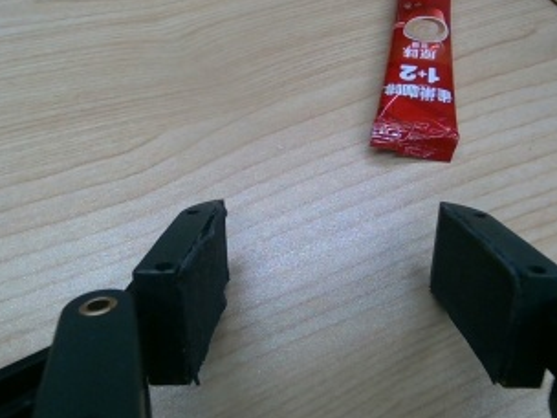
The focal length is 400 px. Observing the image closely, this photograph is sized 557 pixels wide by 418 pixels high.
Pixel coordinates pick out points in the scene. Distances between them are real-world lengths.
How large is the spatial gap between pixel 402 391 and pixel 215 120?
0.10 meters

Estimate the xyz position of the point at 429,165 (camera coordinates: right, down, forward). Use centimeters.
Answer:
(4.9, -1.4, 12.8)

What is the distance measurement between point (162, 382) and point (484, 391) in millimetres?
75

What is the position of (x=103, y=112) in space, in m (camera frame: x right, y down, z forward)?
(-0.062, -0.034, 0.142)

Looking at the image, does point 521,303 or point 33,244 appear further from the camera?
point 33,244

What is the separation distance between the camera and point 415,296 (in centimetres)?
10.6

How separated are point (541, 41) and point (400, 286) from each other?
127mm

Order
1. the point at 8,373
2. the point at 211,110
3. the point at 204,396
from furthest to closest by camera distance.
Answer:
the point at 211,110 > the point at 204,396 > the point at 8,373

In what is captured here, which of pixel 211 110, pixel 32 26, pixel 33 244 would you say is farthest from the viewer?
pixel 32 26

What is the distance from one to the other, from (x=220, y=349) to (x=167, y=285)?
0.136 feet

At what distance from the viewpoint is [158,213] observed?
12.2 centimetres

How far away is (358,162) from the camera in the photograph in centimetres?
12.9

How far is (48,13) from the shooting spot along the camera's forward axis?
0.17 metres

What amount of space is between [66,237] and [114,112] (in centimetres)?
4.9

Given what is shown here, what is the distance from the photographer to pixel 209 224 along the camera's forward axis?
0.276 ft

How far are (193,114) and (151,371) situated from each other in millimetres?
94

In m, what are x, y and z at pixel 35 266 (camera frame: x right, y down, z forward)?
(-0.068, 0.016, 0.114)

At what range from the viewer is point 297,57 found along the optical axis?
15.5cm

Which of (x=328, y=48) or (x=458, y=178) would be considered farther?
(x=328, y=48)

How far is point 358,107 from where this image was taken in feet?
0.47

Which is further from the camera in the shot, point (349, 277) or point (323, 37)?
point (323, 37)

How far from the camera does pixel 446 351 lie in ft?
0.33

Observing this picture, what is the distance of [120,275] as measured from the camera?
4.41 inches
